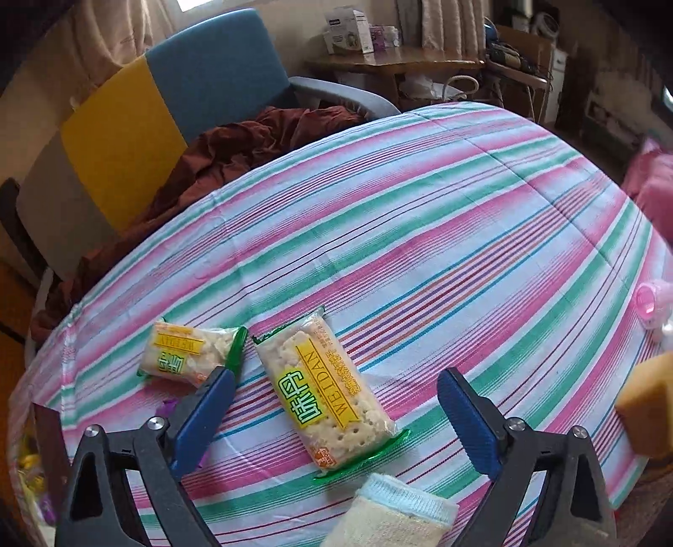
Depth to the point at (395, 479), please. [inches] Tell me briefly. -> The estimated depth of the point at (395, 479) from the camera is 4.0 inches.
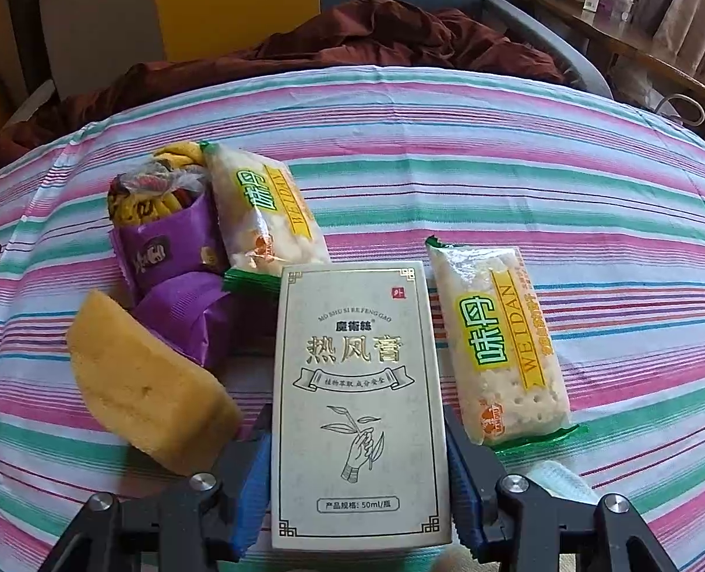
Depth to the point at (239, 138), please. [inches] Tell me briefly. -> The estimated depth of the point at (239, 138) from the camera is 9.9 inches.
